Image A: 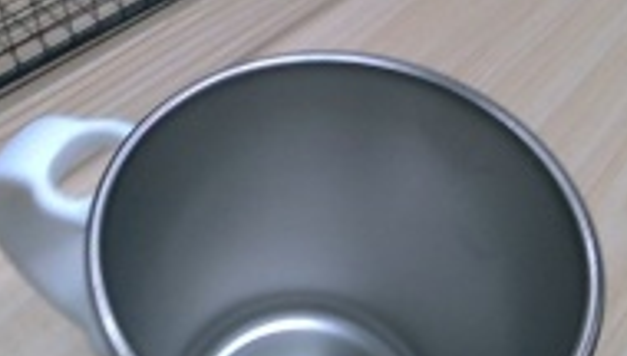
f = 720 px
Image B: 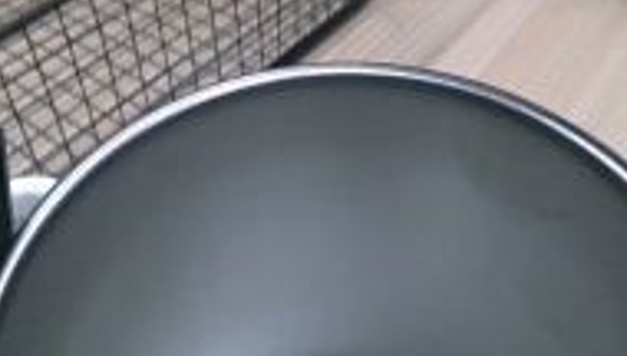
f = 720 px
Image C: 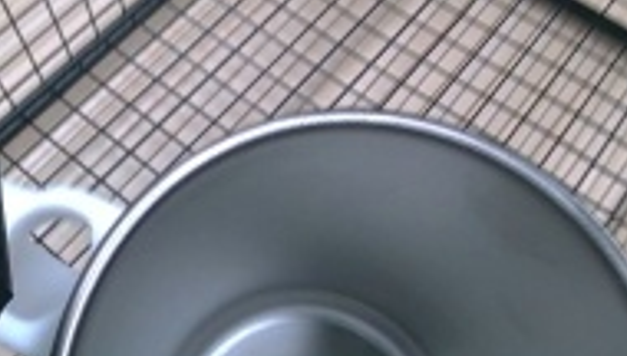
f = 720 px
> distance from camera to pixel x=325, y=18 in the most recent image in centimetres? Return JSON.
{"estimate_cm": 25.7}
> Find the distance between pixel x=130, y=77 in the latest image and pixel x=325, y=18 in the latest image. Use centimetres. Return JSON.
{"estimate_cm": 7.3}
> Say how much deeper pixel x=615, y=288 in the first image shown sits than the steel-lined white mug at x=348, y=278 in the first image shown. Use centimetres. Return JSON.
{"estimate_cm": 3.9}
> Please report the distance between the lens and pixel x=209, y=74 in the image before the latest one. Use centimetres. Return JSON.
{"estimate_cm": 34.5}
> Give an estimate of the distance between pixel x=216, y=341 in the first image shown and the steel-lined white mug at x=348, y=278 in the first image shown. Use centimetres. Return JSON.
{"estimate_cm": 4.2}
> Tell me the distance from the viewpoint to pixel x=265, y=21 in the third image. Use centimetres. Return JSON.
{"estimate_cm": 25.4}
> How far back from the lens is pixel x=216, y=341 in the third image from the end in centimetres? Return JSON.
{"estimate_cm": 20.7}
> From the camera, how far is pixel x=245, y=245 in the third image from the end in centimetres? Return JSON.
{"estimate_cm": 19.2}
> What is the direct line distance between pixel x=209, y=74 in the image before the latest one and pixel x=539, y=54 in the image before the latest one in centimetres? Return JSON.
{"estimate_cm": 16.4}
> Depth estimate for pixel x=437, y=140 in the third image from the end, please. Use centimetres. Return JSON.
{"estimate_cm": 16.0}
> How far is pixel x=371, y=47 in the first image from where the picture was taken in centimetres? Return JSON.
{"estimate_cm": 30.9}
